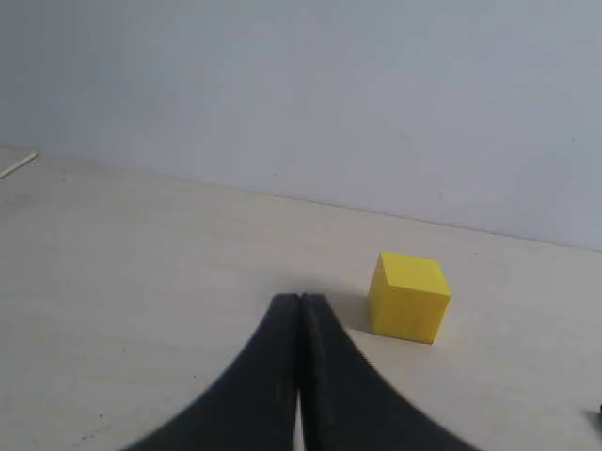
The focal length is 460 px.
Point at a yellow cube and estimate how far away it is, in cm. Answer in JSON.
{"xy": [408, 295], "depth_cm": 41.3}
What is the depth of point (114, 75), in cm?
61.4
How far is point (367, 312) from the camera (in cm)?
46.9
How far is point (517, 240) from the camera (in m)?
0.685
